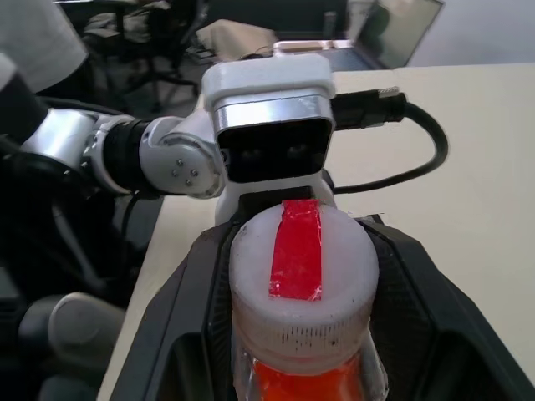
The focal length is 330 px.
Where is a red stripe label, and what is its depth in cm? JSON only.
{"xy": [296, 267], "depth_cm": 7.3}
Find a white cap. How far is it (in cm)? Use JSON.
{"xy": [299, 337], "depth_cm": 6.9}
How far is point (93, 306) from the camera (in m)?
0.40
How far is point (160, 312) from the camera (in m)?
0.06
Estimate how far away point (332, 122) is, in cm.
10.8
